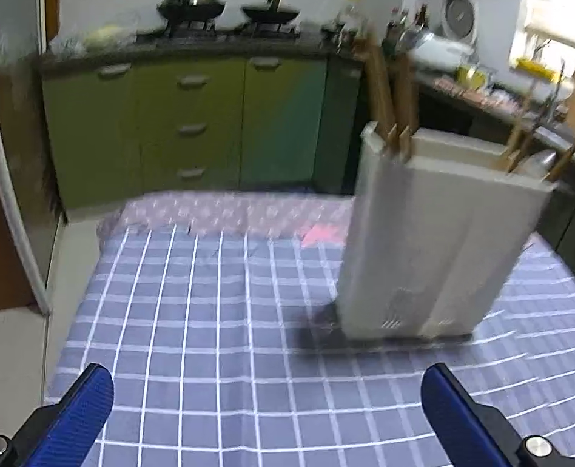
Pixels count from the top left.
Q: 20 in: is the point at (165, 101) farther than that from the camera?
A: Yes.
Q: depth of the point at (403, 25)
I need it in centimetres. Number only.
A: 164.9
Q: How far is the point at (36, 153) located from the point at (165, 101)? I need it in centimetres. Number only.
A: 59.5
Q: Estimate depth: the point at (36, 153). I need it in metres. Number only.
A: 1.232
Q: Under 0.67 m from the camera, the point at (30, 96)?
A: No.
